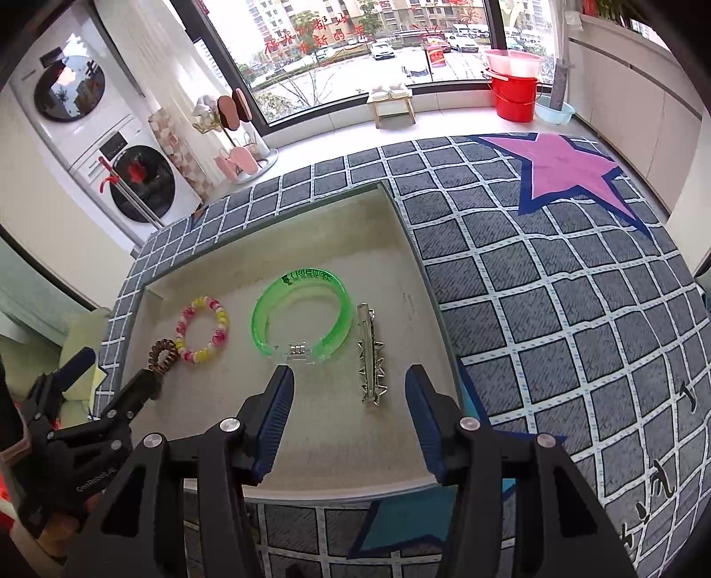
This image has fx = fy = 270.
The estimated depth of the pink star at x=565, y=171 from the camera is 198mm.
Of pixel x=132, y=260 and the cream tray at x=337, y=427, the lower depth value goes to the cream tray at x=337, y=427.
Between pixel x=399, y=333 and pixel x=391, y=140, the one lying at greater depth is pixel x=391, y=140.
